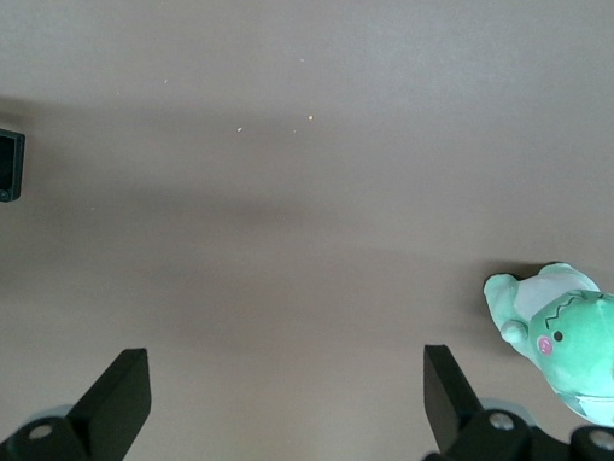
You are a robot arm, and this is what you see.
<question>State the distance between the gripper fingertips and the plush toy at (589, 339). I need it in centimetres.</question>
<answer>32.7</answer>
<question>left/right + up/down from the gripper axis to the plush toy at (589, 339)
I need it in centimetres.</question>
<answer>right by 23.6, down by 9.2</answer>
